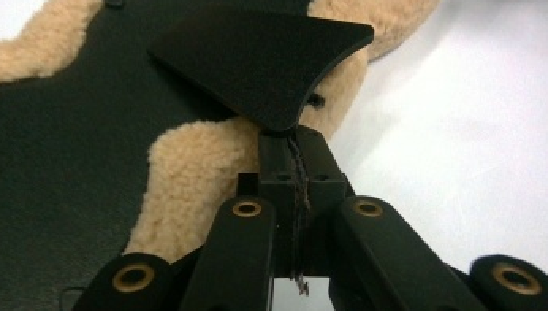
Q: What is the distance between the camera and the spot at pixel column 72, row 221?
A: Relative to the camera, the spot at pixel column 72, row 221 sits at a depth of 8.3 cm.
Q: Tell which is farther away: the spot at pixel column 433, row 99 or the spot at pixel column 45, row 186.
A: When the spot at pixel column 433, row 99 and the spot at pixel column 45, row 186 are compared by camera distance, the farther is the spot at pixel column 433, row 99.
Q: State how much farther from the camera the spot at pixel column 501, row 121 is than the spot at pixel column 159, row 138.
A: Relative to the camera, the spot at pixel column 501, row 121 is deeper than the spot at pixel column 159, row 138 by 4.0 cm.
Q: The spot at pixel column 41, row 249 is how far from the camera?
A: Relative to the camera, the spot at pixel column 41, row 249 sits at a depth of 7.9 cm.
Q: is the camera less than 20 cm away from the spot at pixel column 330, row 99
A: yes
